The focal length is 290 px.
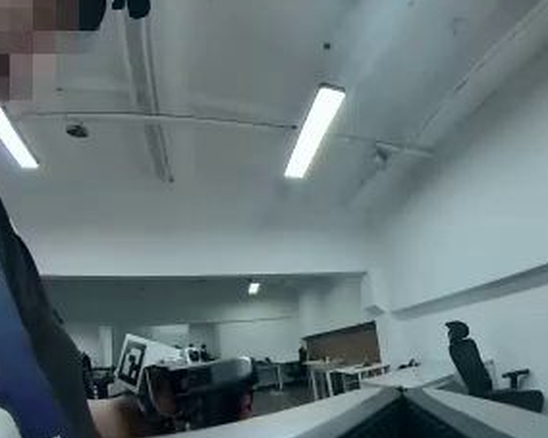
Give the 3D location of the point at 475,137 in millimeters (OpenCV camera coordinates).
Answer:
(1831, -845, 2274)

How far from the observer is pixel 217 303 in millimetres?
6162

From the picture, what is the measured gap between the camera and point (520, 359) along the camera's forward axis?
1.675 metres

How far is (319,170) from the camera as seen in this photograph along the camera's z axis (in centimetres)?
382.4

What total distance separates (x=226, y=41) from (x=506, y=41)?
86.30 inches

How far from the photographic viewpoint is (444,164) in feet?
8.905

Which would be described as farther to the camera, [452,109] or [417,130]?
[417,130]

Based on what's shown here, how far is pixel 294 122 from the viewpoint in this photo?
3.178 meters

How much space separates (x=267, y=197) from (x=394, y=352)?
9.355 ft

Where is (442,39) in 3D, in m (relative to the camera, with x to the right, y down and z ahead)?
(1.232, -1.546, 1.941)

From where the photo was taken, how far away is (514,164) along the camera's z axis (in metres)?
1.801

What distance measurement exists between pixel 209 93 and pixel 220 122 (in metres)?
0.359

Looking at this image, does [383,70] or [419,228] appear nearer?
[383,70]

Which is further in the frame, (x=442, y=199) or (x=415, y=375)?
(x=442, y=199)

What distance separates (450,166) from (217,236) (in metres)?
2.934

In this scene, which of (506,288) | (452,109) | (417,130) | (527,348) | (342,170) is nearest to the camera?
(527,348)

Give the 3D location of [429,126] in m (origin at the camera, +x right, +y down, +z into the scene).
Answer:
(1.493, -0.995, 2.615)

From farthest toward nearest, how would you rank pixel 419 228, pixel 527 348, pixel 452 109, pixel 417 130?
1. pixel 419 228
2. pixel 417 130
3. pixel 452 109
4. pixel 527 348

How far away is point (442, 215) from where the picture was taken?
2.695m

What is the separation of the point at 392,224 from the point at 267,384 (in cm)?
418.7

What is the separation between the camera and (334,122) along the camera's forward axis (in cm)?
286.9

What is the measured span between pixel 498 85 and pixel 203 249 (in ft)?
12.224

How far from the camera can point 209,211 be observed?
4.063m
